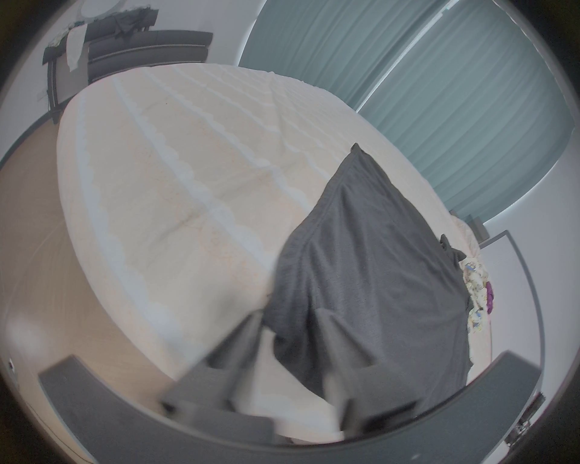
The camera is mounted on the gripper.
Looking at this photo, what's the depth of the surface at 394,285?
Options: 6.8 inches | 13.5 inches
6.8 inches

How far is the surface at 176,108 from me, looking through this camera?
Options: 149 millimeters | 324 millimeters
149 millimeters

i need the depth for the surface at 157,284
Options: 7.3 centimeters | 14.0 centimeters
7.3 centimeters

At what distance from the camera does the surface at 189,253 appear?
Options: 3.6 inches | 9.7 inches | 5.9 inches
3.6 inches

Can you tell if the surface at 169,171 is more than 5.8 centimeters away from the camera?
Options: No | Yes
Yes

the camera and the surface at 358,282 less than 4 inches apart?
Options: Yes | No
No

